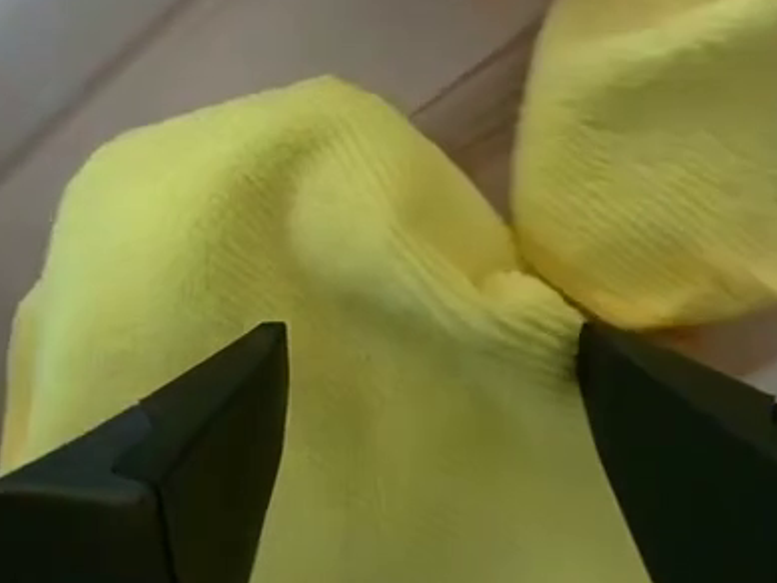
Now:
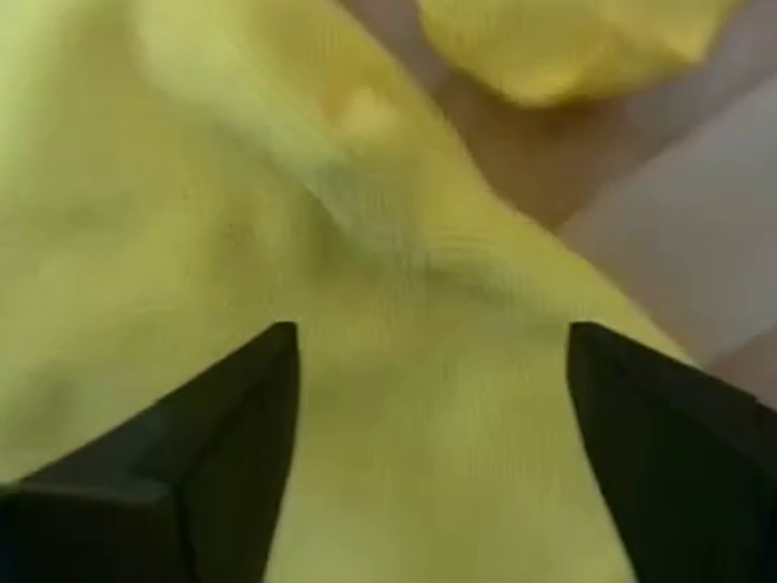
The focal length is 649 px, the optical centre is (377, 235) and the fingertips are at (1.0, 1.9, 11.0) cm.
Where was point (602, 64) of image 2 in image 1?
[698, 297]
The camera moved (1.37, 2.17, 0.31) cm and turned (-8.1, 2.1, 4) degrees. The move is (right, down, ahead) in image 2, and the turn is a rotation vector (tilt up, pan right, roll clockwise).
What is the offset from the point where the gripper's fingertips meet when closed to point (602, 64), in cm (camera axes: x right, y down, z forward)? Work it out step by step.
In image 1: (698, 297)
Lens distortion: small
With the camera's turn undone = (698, 297) rotated by (8.1, -2.1, -4) degrees = (669, 184)
Shift in y = 184 − 64 = 120 px
Pixels from centre = 184 − 235 = -51 px
Depth = (focal length × move down − pixels from centre × move ahead) ÷ shift = (649 × 2.17 − (-51) × 0.31) ÷ 120 = (1408.33 − (-15.81)) ÷ 120 = 1424.14 ÷ 120 = 11.9 cm
Right of the camera = (x − centre x) × depth ÷ focal length = (602 − 377) × 11.9 ÷ 649 = 4.1 cm
Down from the camera = (y − centre y) × depth ÷ focal length = (64 − 235) × 11.9 ÷ 649 = -3.1 cm
Offset = (right, down, depth) − fingertips = (4.1, -3.1, 11.9) − (1.0, 1.9, 11.0) = (3.1, -5.0, 0.9) cm
Between the fingers? no
